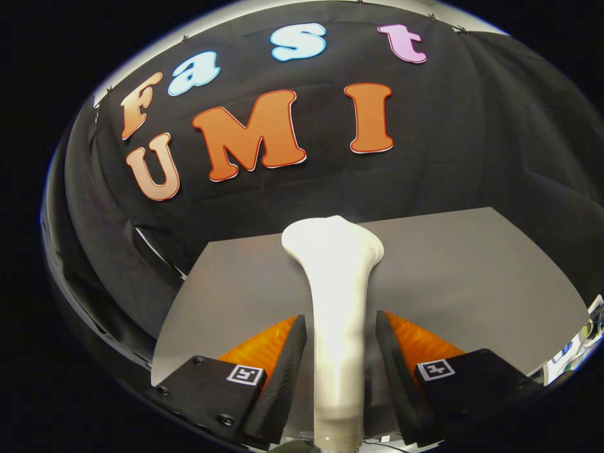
Along the camera's viewing axis, pixel (x=449, y=100) is 20 inches out.
Taking depth into account, pixel (x=375, y=131) and pixel (x=201, y=153) are 25 inches apart.
The camera depth at pixel (x=472, y=206) is 30 inches.
Pixel (x=375, y=131) appears at a camera distance of 25 inches.
The distance between the lens and pixel (x=179, y=180) is 25 inches.
